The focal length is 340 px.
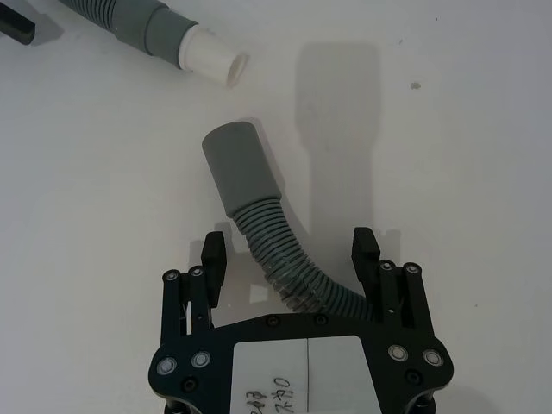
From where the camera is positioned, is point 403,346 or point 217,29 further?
point 217,29

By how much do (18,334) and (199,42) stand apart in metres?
0.17

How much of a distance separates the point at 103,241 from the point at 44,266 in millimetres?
33

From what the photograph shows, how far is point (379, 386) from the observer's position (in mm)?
97

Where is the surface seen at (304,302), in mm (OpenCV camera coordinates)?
(13, 44, 156)

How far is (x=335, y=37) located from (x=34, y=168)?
0.572 feet

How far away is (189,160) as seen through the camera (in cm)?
17.3

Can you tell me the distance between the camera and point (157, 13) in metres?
0.16

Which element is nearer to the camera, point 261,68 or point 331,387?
point 331,387

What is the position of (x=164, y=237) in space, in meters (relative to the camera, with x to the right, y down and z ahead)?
(-0.056, 0.015, 0.168)

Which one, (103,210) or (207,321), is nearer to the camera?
(207,321)

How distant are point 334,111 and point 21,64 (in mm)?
175

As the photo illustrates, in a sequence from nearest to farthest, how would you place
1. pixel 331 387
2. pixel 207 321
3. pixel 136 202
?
pixel 331 387, pixel 207 321, pixel 136 202

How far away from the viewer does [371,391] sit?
9.6 centimetres

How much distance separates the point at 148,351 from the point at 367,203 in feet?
0.41

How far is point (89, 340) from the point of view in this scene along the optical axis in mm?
162

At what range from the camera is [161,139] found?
17.5 centimetres

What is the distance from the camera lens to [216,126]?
0.576 ft

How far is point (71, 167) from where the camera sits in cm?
17.7

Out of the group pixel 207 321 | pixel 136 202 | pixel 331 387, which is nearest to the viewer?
pixel 331 387

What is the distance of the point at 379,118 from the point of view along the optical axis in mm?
170

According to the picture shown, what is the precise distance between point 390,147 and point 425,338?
0.09 meters

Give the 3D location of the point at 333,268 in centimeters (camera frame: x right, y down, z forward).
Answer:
(2.7, 3.0, 16.3)
